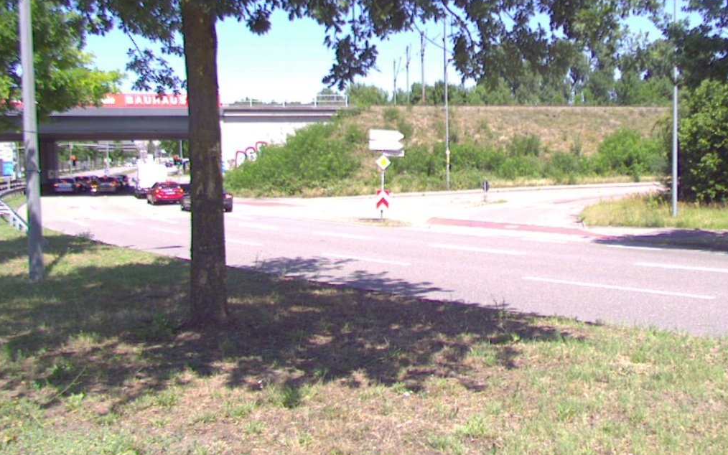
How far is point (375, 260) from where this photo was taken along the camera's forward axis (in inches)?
596

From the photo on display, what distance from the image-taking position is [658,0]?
4.40 meters

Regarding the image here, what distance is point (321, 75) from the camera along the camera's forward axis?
425cm

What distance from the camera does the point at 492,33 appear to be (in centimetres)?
587

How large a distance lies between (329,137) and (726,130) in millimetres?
34730

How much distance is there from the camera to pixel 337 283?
449 inches

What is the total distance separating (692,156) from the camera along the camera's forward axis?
27252 mm

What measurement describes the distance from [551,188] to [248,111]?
25.2 meters

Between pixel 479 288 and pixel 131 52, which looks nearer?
pixel 131 52

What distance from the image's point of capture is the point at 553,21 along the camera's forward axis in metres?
5.26

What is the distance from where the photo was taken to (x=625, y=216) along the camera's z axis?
26742 mm

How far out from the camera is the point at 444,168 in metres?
52.6

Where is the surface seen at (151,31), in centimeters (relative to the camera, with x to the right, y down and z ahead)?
(-254, -231, 897)

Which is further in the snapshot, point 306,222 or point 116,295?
point 306,222

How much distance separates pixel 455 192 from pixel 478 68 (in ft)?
138

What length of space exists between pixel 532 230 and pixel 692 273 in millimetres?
12756

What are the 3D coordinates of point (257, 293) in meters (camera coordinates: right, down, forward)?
(-1.33, 0.80, 9.49)

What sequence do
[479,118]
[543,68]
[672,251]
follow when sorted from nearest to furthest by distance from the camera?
[543,68], [672,251], [479,118]

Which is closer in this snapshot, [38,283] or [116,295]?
[116,295]

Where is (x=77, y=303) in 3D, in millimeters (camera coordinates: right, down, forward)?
(-3393, 873, 9235)

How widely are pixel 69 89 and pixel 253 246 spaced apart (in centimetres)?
632

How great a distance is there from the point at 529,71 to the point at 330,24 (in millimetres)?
2141

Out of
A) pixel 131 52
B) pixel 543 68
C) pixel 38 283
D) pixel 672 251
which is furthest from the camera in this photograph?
pixel 672 251
